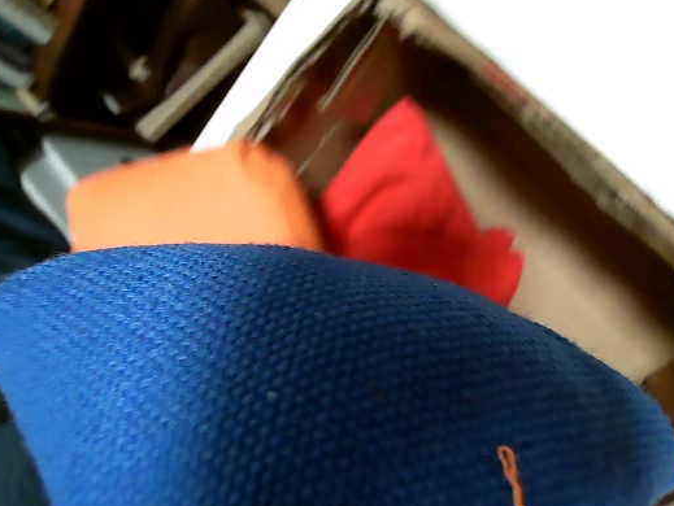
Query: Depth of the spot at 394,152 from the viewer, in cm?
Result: 15.0 centimetres
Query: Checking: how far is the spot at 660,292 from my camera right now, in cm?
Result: 14.5 centimetres
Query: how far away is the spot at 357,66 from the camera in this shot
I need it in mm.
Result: 125 millimetres
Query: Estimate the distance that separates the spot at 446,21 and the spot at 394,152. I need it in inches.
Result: 1.9 inches
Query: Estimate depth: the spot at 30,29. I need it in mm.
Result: 555 millimetres
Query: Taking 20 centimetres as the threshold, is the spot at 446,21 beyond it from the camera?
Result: No
